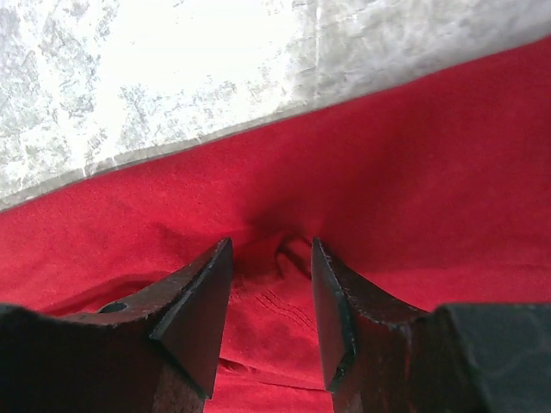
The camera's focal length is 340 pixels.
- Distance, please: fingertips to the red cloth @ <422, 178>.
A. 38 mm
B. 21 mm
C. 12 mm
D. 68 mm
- D. 68 mm
